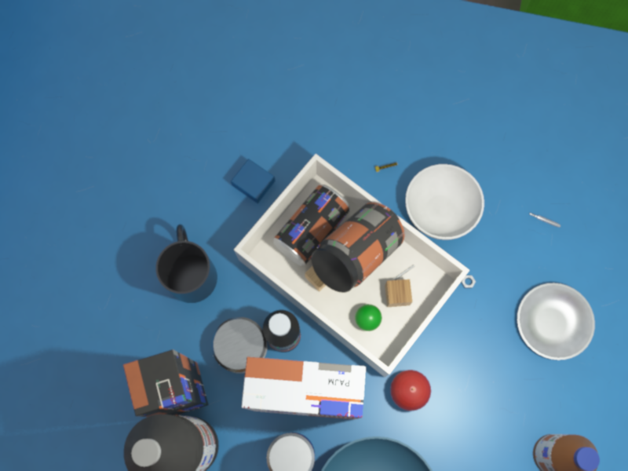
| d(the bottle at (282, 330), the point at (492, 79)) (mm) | 588 |
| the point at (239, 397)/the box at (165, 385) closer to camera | box at (165, 385) |
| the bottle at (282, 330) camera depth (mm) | 1067 |
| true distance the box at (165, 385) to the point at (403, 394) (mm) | 360 |
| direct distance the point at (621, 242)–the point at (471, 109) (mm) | 331 |
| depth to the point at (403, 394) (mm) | 1122 |
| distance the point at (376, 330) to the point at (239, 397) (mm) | 239 |
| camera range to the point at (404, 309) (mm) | 1205 |
